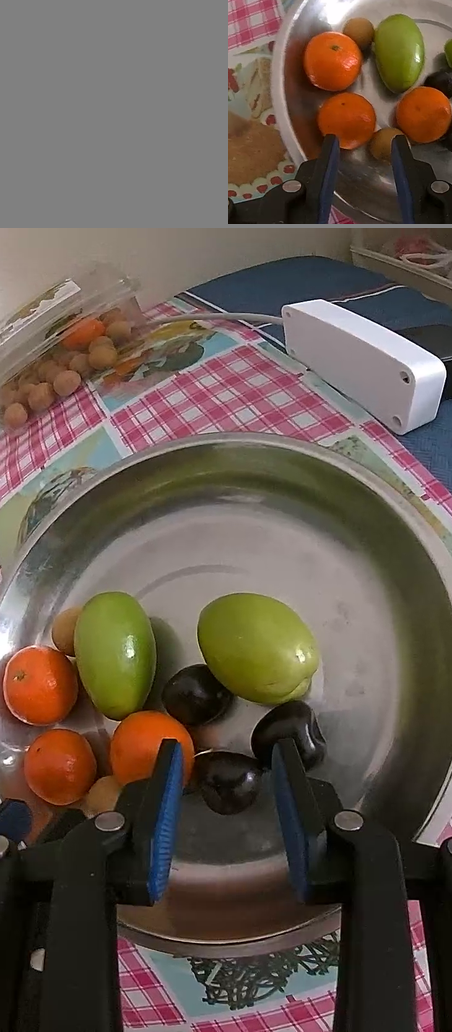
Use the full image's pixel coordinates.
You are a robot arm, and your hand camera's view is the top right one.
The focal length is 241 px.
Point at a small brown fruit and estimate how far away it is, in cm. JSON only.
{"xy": [384, 143], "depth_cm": 14.5}
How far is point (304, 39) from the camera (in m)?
0.17
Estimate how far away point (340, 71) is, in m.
0.15
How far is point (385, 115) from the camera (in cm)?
17.3
